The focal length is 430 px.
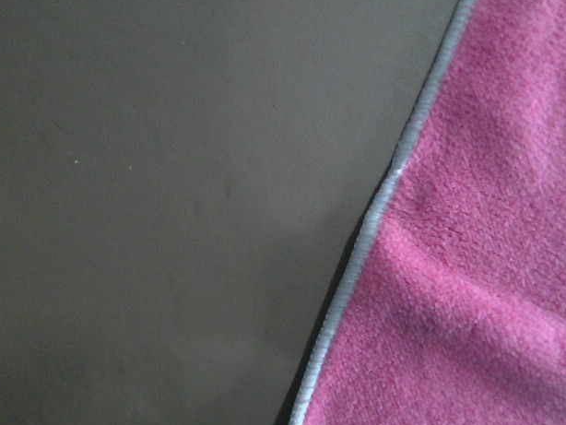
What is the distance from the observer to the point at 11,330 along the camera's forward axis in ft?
0.53

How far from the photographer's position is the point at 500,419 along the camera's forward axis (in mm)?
169

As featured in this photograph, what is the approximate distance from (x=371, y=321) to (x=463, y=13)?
0.420ft

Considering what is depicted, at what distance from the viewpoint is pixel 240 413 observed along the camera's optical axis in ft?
0.55

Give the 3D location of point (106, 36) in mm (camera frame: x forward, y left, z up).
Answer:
(165, 68, 68)

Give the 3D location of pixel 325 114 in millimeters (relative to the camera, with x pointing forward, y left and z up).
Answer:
(170, -17, 39)

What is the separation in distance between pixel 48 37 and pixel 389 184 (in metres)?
0.14

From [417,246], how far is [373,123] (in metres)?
0.05

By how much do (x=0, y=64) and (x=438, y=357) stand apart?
20.2 cm

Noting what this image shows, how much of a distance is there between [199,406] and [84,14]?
158mm

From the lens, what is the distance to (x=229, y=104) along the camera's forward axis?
0.550 ft

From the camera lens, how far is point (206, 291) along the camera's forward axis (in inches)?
6.56

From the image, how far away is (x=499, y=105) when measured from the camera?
169 millimetres

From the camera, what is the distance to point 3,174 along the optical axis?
0.16 metres

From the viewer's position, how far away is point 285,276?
0.17 metres

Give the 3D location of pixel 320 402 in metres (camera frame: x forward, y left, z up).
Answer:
(0.164, -0.014, -0.073)

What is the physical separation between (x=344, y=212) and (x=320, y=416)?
79mm

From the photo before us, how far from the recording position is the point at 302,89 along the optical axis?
0.555 ft
